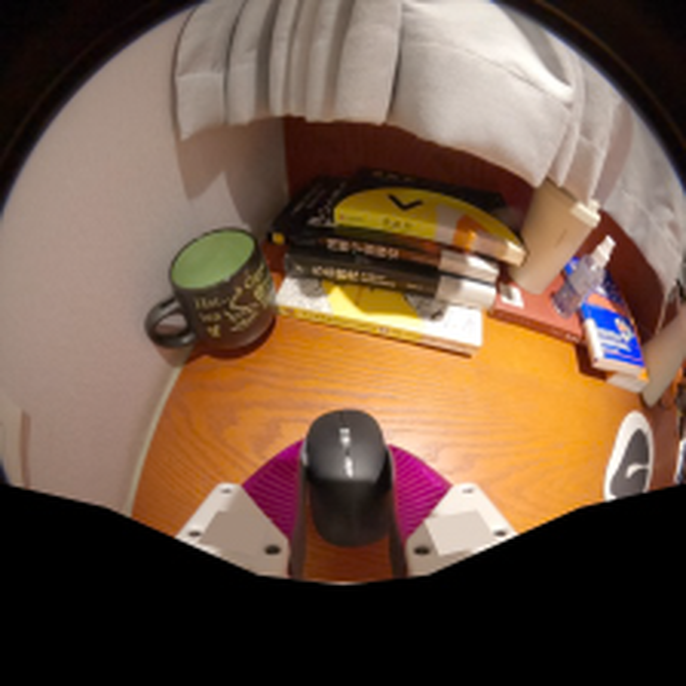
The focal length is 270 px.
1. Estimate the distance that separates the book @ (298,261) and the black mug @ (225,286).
approximately 10.0 cm
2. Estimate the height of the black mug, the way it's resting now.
approximately 9.9 cm
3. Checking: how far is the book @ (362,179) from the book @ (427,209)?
approximately 10.5 cm
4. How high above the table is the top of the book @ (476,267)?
approximately 7.4 cm
